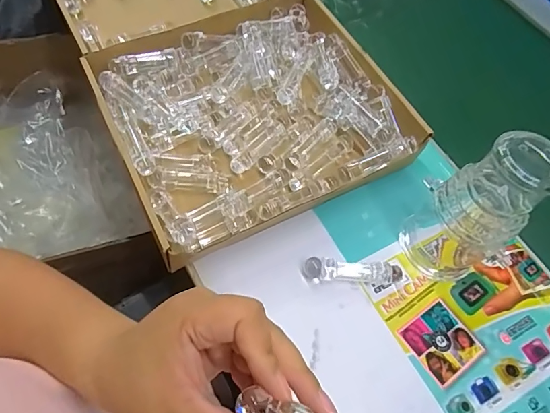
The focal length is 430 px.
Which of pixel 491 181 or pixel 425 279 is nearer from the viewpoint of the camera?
pixel 491 181

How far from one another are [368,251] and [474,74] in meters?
0.557

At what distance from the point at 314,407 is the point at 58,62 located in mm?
764

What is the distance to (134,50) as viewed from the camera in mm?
502

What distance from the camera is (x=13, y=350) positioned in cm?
29.0

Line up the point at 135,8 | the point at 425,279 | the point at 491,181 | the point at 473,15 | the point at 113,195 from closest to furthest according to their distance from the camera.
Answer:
the point at 491,181, the point at 425,279, the point at 135,8, the point at 113,195, the point at 473,15

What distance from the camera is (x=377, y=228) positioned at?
1.588 ft

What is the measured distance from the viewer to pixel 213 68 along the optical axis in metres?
0.534

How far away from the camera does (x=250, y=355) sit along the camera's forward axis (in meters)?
0.203

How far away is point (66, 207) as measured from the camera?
2.225 feet

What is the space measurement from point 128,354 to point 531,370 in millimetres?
387

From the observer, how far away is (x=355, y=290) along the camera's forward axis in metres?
0.447

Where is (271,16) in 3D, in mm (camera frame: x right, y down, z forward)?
(-5, -253, 564)

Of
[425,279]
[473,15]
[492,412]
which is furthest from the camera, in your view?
[473,15]

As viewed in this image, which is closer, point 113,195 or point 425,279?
point 425,279

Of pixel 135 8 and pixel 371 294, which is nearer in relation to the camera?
pixel 371 294

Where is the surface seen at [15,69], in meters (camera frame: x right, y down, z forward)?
(-0.459, -0.243, 0.718)

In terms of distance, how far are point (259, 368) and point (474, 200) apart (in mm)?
258

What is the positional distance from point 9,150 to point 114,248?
356mm

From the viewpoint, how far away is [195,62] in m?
0.522

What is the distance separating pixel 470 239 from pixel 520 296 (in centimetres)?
12.5

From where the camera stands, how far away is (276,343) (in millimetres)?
216

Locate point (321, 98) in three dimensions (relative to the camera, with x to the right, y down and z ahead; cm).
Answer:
(5.6, -13.4, 53.3)
